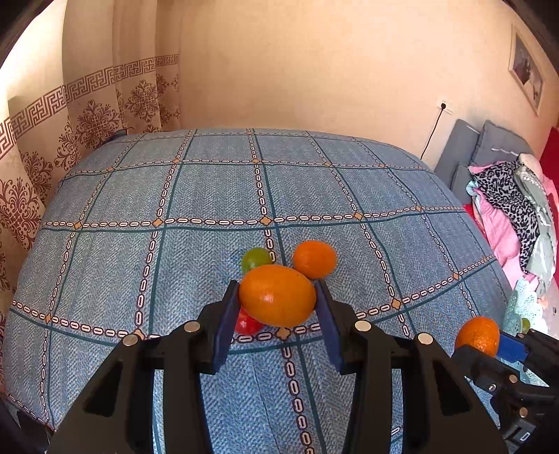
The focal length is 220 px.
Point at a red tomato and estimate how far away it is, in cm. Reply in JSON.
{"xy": [247, 327], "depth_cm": 15.2}
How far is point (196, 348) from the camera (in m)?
0.07
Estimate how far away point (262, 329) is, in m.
0.17
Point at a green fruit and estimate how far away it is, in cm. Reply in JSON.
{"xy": [257, 257], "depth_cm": 18.9}
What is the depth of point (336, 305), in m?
0.10
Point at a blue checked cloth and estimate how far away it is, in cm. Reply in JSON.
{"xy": [146, 232], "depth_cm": 21.0}
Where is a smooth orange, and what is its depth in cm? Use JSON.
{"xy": [276, 295], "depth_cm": 10.4}
